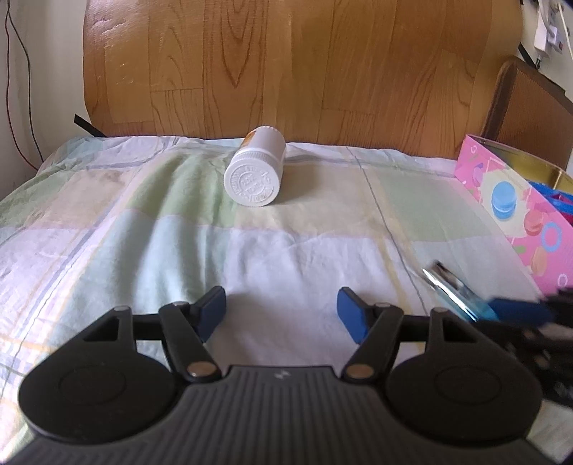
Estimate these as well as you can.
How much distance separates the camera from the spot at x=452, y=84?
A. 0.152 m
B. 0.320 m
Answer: B.
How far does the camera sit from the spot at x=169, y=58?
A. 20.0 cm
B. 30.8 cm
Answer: B.
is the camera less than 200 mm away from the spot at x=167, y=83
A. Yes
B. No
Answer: B.
